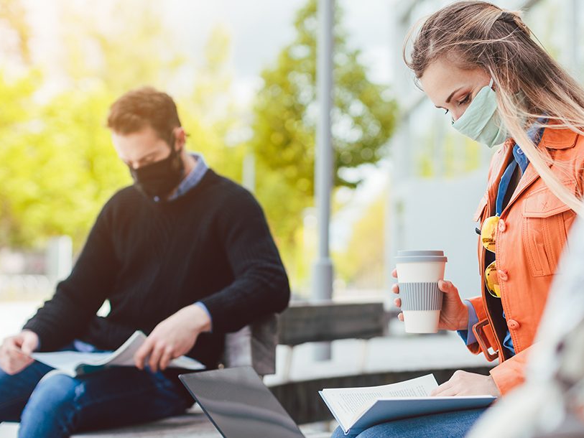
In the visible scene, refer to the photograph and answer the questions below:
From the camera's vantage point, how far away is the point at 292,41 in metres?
16.7

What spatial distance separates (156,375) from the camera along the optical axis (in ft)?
9.08

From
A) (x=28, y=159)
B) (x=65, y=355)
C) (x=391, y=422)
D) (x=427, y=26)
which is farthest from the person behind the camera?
(x=28, y=159)

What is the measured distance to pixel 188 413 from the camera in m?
2.98

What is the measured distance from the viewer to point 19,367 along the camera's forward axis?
2855 mm

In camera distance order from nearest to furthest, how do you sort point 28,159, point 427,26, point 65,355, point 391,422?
point 391,422 → point 427,26 → point 65,355 → point 28,159

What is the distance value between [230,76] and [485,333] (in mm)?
27204

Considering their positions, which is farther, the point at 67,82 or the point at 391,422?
the point at 67,82

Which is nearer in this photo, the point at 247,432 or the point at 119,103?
the point at 247,432

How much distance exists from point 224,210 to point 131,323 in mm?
542

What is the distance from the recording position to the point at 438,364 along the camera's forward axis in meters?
5.58

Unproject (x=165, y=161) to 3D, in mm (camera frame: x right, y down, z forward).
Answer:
(-453, -205, 2944)

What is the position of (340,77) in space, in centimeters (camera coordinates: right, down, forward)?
(102, -294, 1680)

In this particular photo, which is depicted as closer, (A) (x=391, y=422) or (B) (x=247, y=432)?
(A) (x=391, y=422)

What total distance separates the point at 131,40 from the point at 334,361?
835 inches

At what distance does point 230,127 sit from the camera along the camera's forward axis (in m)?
28.3

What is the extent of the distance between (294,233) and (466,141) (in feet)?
44.4

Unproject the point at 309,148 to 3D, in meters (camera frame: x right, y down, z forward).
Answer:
(0.35, -1.42, 16.37)

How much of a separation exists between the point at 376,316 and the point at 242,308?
3.02m

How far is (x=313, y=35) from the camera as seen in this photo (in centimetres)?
1652

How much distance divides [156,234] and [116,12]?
26.4m

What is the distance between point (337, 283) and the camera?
147ft

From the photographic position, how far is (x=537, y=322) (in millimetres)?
1770
